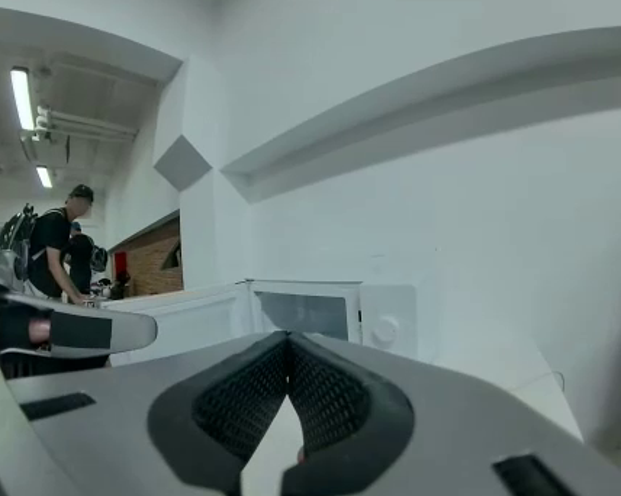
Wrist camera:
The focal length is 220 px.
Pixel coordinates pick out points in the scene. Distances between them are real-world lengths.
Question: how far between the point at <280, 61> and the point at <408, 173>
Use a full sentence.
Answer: As the crow flies, the point at <280, 61> to the point at <408, 173> is 0.627 metres.

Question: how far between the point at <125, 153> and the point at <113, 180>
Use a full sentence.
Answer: As the crow flies, the point at <125, 153> to the point at <113, 180> is 1.094 metres.

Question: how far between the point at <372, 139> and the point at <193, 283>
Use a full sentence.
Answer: As the crow flies, the point at <372, 139> to the point at <193, 283> is 1.032 metres.

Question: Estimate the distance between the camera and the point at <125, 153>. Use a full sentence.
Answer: The picture puts the point at <125, 153> at a depth of 2.609 metres.

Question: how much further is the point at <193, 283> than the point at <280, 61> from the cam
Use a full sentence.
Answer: The front-to-back separation from the point at <280, 61> back to the point at <193, 283> is 0.379 metres.

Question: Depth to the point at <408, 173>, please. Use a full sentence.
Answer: The distance between the lens and the point at <408, 173> is 0.612 metres.

